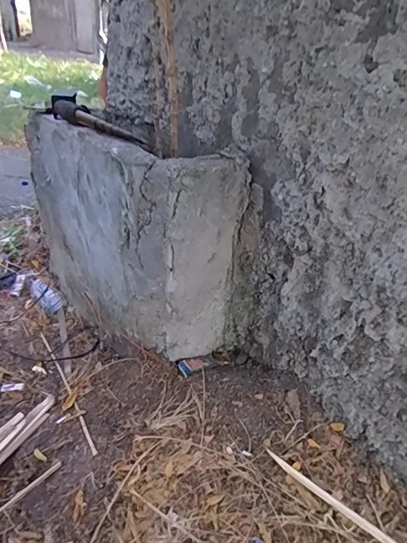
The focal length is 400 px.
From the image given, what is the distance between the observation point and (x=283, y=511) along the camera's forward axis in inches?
30.71

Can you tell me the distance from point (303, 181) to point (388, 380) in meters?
0.452

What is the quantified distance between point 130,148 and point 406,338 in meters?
0.689

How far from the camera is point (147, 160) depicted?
34.28 inches

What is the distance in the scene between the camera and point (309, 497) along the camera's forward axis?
2.680 feet

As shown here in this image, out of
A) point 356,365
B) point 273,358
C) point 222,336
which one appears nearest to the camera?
point 356,365

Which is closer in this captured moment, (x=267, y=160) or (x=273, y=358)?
(x=267, y=160)

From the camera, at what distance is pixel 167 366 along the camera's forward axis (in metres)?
1.049

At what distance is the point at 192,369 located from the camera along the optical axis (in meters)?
1.054

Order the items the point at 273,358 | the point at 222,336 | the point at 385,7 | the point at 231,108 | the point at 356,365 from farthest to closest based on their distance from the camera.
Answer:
the point at 222,336 > the point at 273,358 > the point at 231,108 > the point at 356,365 > the point at 385,7

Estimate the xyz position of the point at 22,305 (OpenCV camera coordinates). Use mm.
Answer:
(-607, 118, 1346)

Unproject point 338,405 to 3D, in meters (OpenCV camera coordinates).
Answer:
(0.326, 0.325, 0.934)

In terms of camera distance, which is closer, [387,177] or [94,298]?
[387,177]

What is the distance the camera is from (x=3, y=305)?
1353mm

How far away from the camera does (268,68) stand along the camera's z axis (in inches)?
33.26

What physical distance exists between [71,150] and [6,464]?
76.5 cm

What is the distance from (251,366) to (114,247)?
19.33 inches

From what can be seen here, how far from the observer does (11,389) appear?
1074 mm

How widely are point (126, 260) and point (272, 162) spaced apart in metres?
0.404

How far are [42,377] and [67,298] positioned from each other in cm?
36.1

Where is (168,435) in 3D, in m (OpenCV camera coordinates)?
(-0.082, 0.390, 0.919)

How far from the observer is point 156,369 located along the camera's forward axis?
1.043 m

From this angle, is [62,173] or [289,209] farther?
[62,173]
